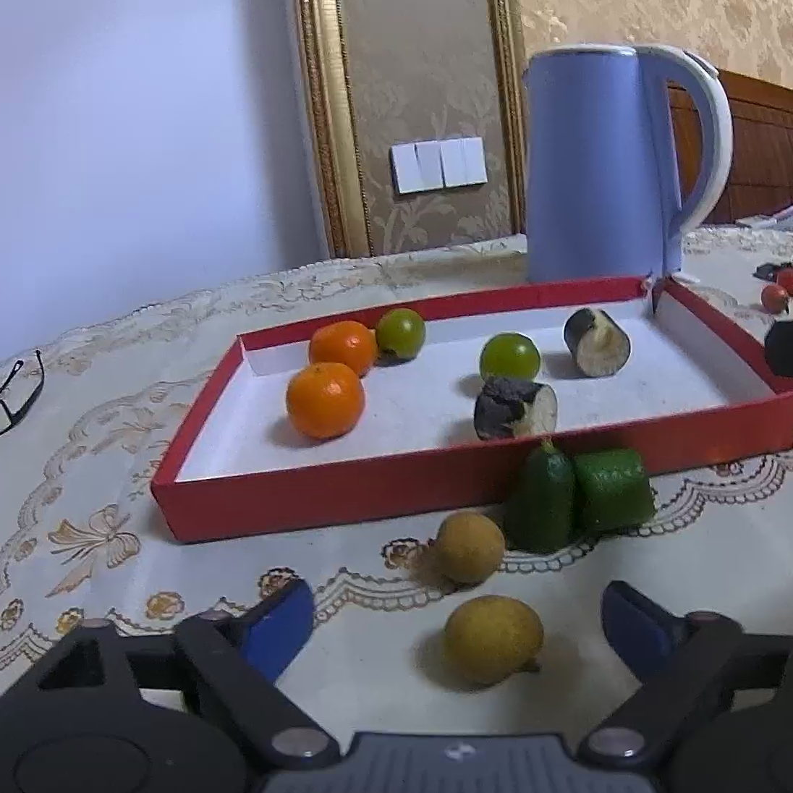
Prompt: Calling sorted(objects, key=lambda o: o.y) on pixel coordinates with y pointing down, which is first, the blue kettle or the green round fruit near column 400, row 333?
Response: the blue kettle

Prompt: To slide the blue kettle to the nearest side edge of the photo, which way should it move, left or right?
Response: right

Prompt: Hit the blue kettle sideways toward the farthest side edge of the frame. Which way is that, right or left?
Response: left

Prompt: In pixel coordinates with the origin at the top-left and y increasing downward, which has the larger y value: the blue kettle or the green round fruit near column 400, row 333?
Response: the green round fruit

